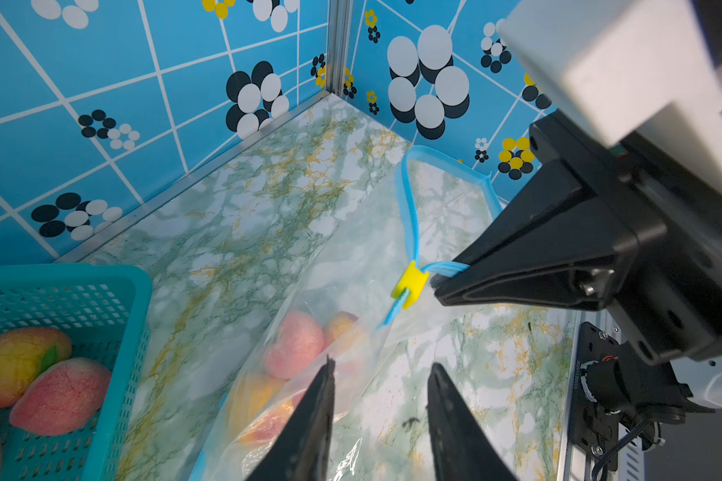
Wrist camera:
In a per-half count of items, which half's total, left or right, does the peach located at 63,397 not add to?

right

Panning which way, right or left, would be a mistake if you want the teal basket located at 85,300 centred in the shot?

right

